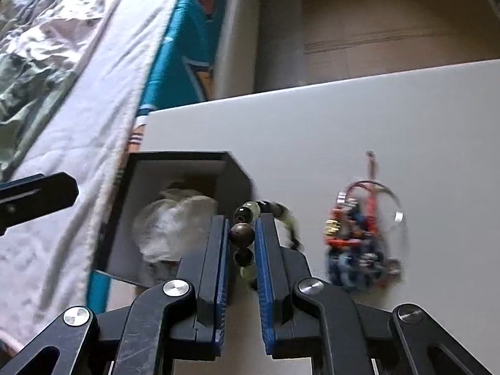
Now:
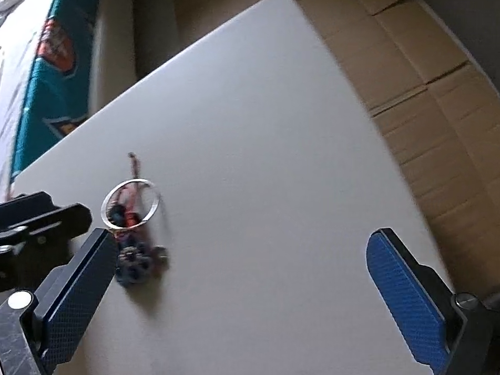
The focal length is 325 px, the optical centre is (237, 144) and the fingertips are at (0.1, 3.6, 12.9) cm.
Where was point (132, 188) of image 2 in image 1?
[369, 189]
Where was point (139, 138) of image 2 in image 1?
[358, 135]
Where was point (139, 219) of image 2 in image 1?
[378, 225]
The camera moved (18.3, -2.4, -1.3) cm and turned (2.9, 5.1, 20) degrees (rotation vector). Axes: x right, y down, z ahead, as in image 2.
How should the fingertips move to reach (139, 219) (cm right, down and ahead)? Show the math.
Match in image 1: (378, 225)
Lens distortion: too large to triangulate
Depth by eye ≈ 25.0 cm
Right of the camera ≈ -7.9 cm
Down from the camera ≈ 6.1 cm
From the fingertips = (right, down, depth) − fingertips = (-7.9, 6.1, 25.0) − (0.1, 3.6, 12.9) = (-8.0, 2.5, 12.1) cm
Between the fingers? no
